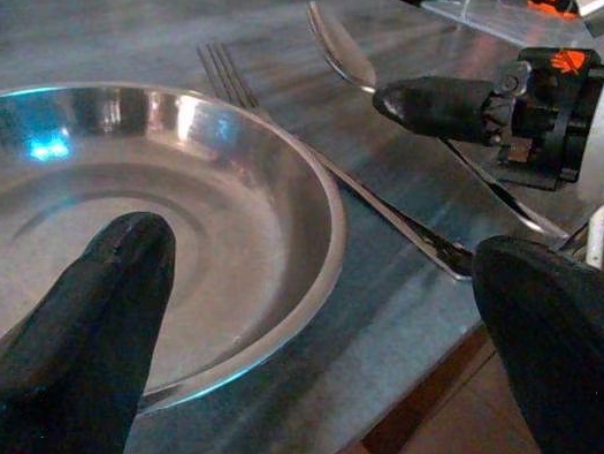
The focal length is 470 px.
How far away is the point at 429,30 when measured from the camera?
1.600 feet

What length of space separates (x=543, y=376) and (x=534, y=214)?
0.607ft

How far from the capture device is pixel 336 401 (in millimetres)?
149

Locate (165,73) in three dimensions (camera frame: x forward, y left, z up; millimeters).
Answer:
(294, 88, 98)

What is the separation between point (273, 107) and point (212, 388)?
20.7 cm

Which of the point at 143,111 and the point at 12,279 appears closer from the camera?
the point at 12,279

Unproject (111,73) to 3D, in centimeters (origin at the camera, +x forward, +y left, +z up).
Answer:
(28.2, 11.8, 9.5)

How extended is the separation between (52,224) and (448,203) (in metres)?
0.18

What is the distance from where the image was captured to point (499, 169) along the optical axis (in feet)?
0.71

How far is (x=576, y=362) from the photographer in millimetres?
69

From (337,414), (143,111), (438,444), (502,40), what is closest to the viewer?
(337,414)

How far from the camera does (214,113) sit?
0.693 ft

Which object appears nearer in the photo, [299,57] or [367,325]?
[367,325]

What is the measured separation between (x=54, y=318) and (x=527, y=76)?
0.19 m

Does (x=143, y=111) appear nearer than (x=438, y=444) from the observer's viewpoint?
Yes

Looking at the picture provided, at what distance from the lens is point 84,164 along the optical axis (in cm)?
19.7

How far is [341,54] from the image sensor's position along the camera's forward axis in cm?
27.0

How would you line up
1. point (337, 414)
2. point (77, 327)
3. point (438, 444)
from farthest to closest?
point (438, 444)
point (337, 414)
point (77, 327)

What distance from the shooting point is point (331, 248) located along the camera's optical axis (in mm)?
158

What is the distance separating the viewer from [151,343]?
0.09m

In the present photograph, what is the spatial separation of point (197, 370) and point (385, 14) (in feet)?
1.54

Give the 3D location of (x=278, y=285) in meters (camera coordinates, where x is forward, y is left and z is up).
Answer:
(0.170, 0.008, -0.021)

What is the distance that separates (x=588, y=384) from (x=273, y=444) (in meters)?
0.09
